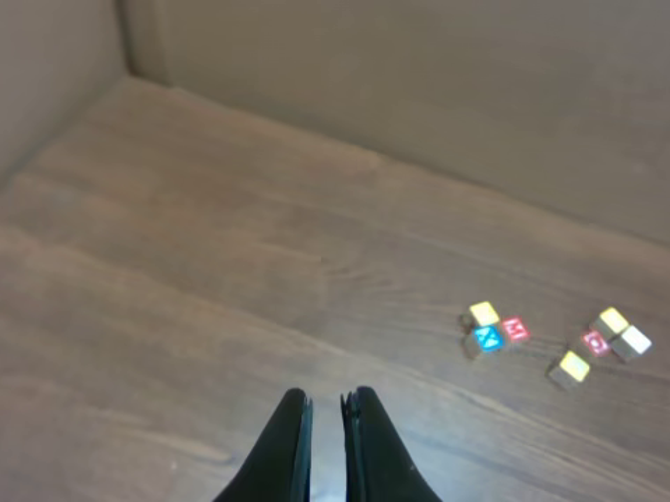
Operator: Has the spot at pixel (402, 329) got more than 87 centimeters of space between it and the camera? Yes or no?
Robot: no
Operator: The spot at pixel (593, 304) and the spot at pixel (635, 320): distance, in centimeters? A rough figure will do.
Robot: About 6 centimeters apart.
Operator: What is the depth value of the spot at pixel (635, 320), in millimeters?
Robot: Somewhere near 664 millimeters.
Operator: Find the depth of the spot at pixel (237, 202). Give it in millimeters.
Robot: About 680 millimeters from the camera.
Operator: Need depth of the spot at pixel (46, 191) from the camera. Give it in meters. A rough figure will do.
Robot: Roughly 0.64 meters.
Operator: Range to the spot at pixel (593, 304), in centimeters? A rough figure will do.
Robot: It's about 67 centimeters away.
